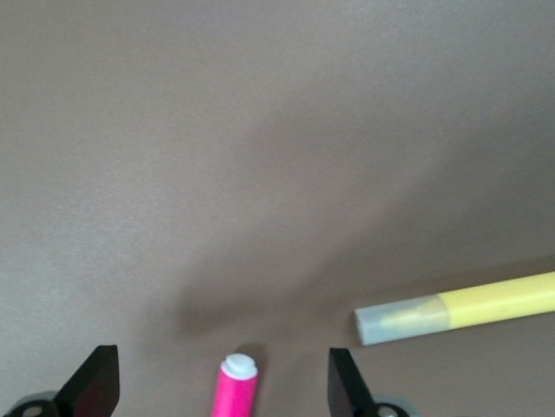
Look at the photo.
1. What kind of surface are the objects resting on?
A plain, smooth grey surface
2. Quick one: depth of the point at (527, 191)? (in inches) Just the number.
7.2
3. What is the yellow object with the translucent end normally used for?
Marking or colouring on paper
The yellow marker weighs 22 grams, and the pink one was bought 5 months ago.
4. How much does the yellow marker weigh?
The yellow marker weighs 22 grams.
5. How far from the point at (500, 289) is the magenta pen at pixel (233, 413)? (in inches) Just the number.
4.9
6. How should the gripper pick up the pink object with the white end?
Grip it gently around its pink body
